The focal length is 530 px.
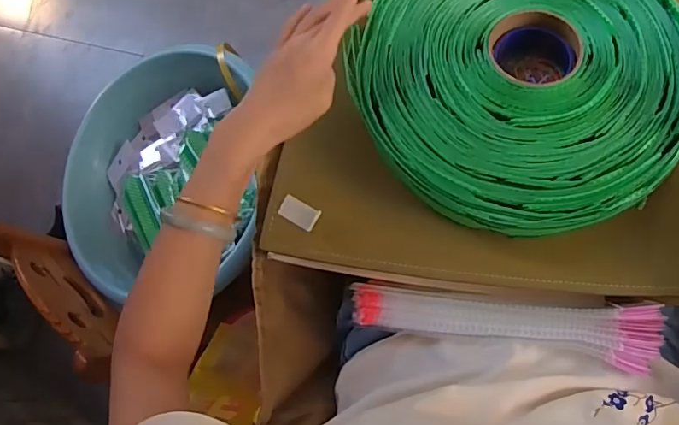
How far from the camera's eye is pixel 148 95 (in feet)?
2.443

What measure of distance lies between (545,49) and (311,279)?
34.2 centimetres

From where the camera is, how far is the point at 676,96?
13.92 inches

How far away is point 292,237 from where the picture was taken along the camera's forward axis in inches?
18.28

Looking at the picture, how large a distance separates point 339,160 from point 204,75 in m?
0.387

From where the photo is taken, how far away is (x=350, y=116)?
45.2 centimetres

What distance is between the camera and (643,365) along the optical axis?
348mm

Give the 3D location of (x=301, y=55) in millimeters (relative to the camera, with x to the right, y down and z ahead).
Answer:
(-32, -116, 385)

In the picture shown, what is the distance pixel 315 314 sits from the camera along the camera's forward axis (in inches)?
20.53

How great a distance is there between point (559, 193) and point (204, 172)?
10.35 inches

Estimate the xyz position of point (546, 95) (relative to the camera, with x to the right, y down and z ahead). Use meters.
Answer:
(0.163, -0.092, 0.386)

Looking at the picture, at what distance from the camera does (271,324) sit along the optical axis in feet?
1.540

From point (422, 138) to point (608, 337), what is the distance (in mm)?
216

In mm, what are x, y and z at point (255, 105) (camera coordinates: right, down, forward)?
(-65, -76, 386)

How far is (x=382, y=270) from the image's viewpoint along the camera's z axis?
0.445 m

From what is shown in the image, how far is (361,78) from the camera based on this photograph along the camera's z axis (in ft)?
1.414
